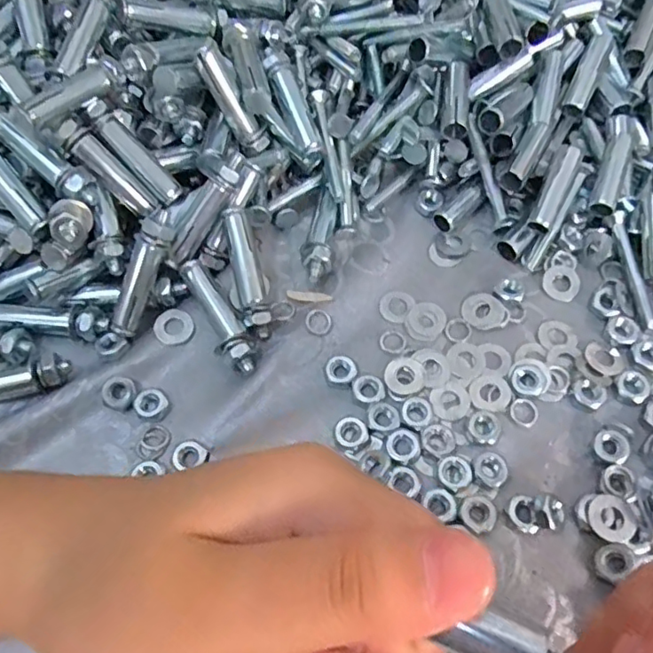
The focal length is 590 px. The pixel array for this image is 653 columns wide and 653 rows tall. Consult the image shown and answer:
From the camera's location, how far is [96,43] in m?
0.255

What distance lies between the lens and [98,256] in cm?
25.2

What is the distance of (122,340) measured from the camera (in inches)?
9.97

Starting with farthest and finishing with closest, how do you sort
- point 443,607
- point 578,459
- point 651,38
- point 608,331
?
point 651,38 → point 608,331 → point 578,459 → point 443,607

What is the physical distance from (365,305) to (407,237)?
0.043m

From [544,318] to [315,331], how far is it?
0.331 feet

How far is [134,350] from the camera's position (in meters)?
0.253

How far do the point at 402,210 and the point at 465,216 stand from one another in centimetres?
3.0

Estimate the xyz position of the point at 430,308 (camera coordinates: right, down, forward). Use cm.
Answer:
(4.6, -0.8, 26.3)

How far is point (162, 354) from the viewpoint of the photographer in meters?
0.252

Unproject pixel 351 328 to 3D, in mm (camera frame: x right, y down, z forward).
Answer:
(11, 1, 257)

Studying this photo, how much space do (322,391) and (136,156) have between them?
0.428 ft

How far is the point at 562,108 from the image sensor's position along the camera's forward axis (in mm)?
290

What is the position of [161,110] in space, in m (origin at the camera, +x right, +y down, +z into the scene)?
(-0.072, -0.095, 0.258)

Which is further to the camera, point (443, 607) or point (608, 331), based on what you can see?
point (608, 331)

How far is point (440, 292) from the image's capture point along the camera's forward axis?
26.7 cm

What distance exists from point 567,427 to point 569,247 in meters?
0.084

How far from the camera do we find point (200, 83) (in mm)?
260

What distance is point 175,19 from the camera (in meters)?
0.270

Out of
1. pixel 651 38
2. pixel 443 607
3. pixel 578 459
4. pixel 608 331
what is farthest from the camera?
pixel 651 38

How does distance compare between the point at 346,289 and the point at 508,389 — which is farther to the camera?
the point at 346,289

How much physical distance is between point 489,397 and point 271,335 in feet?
0.312

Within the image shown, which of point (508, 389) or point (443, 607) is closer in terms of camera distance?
point (443, 607)
